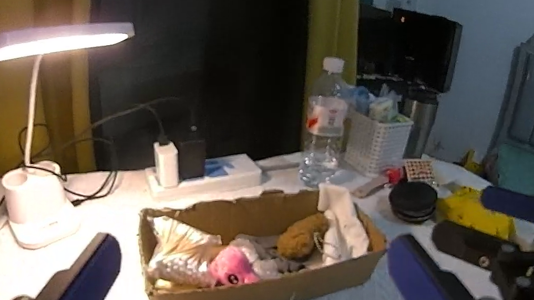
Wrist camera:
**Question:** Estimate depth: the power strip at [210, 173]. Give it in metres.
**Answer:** 0.526 m

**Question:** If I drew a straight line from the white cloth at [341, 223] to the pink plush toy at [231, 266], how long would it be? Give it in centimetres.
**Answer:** 16.8 cm

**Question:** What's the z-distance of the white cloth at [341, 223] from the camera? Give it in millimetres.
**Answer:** 390 mm

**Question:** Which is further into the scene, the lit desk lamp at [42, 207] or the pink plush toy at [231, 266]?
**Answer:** The lit desk lamp

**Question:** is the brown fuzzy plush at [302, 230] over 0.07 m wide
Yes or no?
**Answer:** No

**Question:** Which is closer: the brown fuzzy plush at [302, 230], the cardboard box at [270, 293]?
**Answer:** The cardboard box

